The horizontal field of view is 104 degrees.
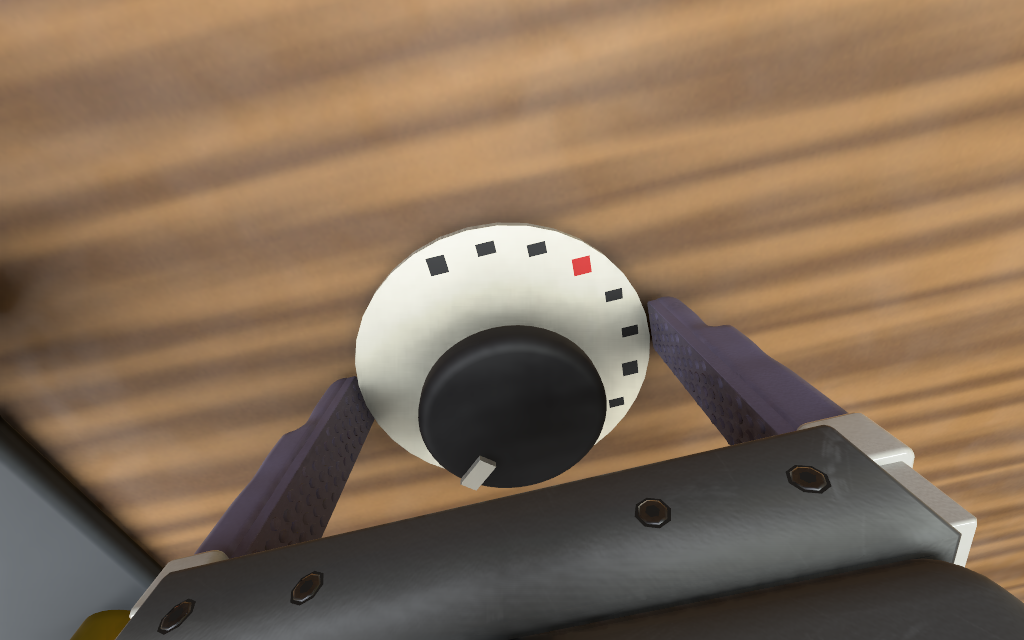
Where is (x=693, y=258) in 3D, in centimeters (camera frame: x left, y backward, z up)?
(-6.5, -14.4, 2.2)

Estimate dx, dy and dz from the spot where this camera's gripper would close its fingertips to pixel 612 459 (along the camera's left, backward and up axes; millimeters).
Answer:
(-49, -33, -49)

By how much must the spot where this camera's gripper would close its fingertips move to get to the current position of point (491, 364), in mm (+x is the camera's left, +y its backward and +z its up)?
(3, 39, 3)

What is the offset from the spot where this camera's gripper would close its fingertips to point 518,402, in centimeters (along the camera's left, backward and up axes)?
(-0.5, 3.2, -0.9)

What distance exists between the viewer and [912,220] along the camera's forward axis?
0.477 feet

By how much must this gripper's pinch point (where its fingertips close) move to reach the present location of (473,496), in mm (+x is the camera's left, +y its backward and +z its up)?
(15, -36, -67)

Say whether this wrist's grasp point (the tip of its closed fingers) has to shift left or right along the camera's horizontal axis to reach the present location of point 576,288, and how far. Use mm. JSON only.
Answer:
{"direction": "right", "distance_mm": 25}

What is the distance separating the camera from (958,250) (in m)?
0.15

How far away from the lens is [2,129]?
0.11 metres

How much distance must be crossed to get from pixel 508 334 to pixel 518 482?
0.06m

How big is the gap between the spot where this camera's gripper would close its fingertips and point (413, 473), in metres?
0.07

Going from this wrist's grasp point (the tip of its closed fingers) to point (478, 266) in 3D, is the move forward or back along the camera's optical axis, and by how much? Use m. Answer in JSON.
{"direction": "back", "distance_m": 0.021}

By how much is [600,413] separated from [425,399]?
54 millimetres

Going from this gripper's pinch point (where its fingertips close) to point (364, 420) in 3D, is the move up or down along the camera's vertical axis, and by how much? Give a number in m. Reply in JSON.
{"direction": "down", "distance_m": 0.022}

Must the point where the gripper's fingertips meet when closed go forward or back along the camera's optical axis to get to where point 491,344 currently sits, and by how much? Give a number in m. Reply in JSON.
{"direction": "back", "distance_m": 0.040}

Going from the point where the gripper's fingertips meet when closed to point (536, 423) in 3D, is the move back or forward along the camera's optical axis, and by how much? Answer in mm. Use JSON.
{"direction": "back", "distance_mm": 27}

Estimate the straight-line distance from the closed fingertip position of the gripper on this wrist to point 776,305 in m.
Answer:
0.11

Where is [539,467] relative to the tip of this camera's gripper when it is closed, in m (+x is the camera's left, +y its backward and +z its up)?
(-0.012, 0.019, -0.033)

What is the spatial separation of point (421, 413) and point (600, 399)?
55mm

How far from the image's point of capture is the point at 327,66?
0.11 meters
